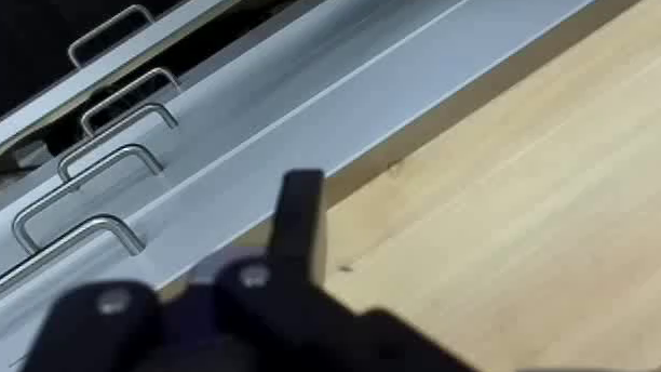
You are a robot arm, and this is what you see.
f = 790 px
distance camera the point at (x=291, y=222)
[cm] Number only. 13.5
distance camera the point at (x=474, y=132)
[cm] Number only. 31.5
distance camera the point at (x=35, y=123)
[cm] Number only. 92.2
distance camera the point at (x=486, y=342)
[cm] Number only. 34.5
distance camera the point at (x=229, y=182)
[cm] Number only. 41.1
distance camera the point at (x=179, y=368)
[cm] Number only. 11.5
